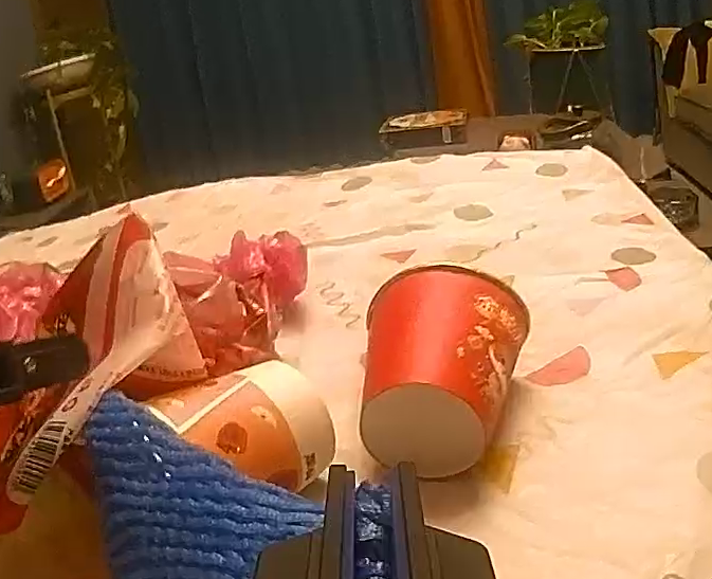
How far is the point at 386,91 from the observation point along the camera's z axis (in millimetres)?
3344

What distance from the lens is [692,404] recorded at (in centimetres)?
27.5

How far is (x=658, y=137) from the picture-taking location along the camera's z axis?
2886 millimetres

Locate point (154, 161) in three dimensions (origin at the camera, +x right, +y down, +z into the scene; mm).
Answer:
(-1159, -748, 3616)

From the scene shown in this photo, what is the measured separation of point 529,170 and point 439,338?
43.3cm

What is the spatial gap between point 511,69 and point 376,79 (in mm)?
712

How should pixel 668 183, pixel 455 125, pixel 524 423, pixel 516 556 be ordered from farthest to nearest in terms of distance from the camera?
pixel 455 125, pixel 668 183, pixel 524 423, pixel 516 556

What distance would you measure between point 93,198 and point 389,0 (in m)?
1.82

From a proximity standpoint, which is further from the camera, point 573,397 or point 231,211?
point 231,211

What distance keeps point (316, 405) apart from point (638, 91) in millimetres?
3484

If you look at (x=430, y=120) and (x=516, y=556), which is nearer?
(x=516, y=556)

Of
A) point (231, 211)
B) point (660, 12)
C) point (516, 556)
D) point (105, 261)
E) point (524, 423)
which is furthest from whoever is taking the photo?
point (660, 12)

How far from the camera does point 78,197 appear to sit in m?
2.23

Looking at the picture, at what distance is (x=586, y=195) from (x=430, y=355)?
1.192 feet

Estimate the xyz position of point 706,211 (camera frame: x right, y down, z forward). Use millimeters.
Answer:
(677, -160, 1137)

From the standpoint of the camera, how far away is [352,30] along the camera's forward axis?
323.2 centimetres

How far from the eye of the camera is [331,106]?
340.5 centimetres

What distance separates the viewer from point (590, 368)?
1.043 feet

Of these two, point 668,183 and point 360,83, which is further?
point 360,83

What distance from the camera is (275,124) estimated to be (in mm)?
3474

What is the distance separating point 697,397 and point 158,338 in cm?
24.2

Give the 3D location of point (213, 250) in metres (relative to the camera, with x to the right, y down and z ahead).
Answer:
(-0.129, -0.036, 0.583)

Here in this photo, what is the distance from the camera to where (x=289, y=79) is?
3.37 m
